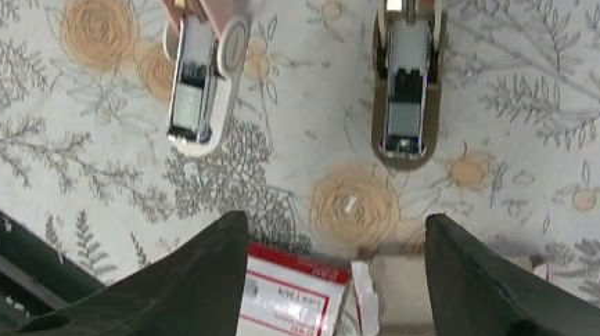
Measured sideways from the fingers, the position of the pink stapler at (196, 29) is 5.8 cm to the left.
The lateral move that lines the hand up with the staples at (294, 299) is 1.8 cm to the left.
The pale beige block at (403, 300) is positioned to the gripper's right.
